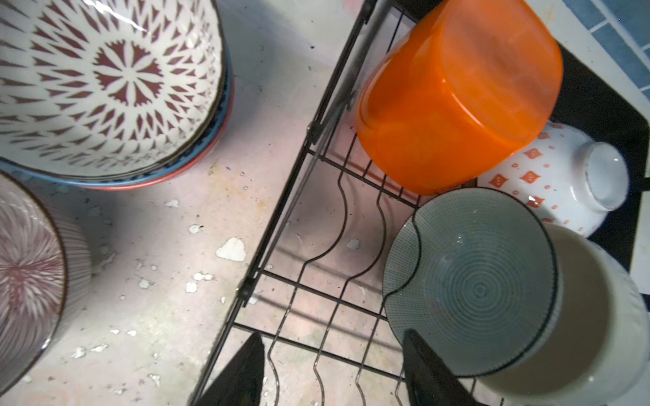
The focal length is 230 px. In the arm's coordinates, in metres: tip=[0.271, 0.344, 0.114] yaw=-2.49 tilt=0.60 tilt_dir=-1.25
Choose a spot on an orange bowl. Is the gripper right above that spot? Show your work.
Orange bowl: pixel (457, 95)
Going straight down, the gripper lands at: (302, 289)
Offset right in the picture: about 0.066 m
Offset up in the picture: about 0.108 m
Picture right, in the arm's axes = (cos(yaw), sin(yaw)) = (cos(-2.49), sin(-2.49)) = (-0.795, -0.606)
Picture up, in the arm's axes = (-sin(yaw), cos(yaw)) = (0.606, -0.795)
Move = offset right * picture right + offset up * picture up = 0.066 * (-0.795, -0.606) + 0.108 * (0.606, -0.795) = (0.013, -0.126) m
Goal = tip + move = (0.271, 0.344) + (0.013, -0.126) = (0.284, 0.218) m
Distance to move = sqrt(0.013^2 + (-0.126)^2) = 0.127 m
Lined up (within 0.02 m)? 0.127 >= 0.02, so no
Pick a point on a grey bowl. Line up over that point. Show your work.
Grey bowl: pixel (471, 281)
Going straight down, the gripper lands at: (302, 289)
Offset right in the picture: about 0.102 m
Offset up in the picture: about 0.014 m
Picture right, in the arm's axes = (cos(yaw), sin(yaw)) = (cos(-2.49), sin(-2.49)) = (-0.795, -0.606)
Picture up, in the arm's axes = (-sin(yaw), cos(yaw)) = (0.606, -0.795)
Move = offset right * picture right + offset up * picture up = 0.102 * (-0.795, -0.606) + 0.014 * (0.606, -0.795) = (-0.073, -0.073) m
Goal = tip + move = (0.271, 0.344) + (-0.073, -0.073) = (0.198, 0.271) m
Distance to move = sqrt((-0.073)^2 + (-0.073)^2) = 0.103 m
Lined up before moving (within 0.02 m)? 0.103 >= 0.02, so no
